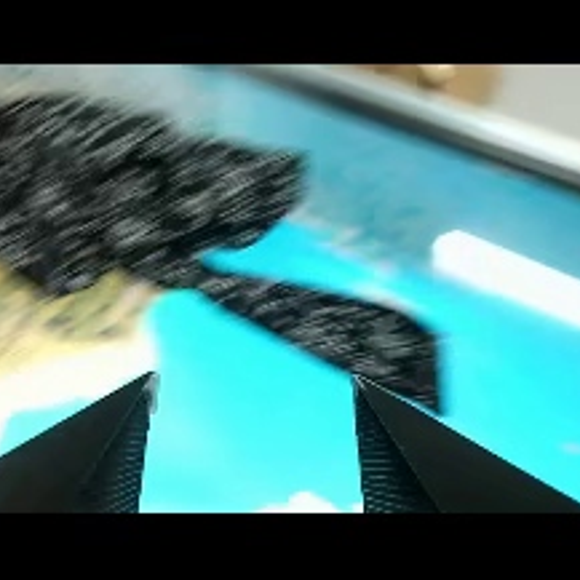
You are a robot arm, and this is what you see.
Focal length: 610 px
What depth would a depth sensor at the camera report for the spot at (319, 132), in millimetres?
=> approximately 856 millimeters
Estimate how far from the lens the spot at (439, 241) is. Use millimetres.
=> approximately 728 millimeters
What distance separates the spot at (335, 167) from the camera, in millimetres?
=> approximately 804 millimeters
